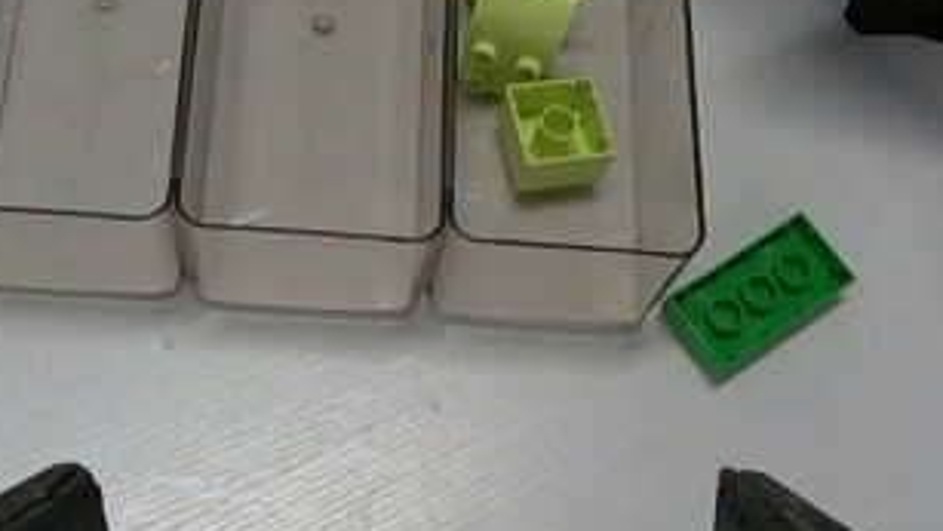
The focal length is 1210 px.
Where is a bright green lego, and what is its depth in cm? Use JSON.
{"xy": [554, 136], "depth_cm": 41.1}
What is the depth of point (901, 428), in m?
0.42
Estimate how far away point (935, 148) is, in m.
0.46
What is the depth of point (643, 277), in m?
0.38
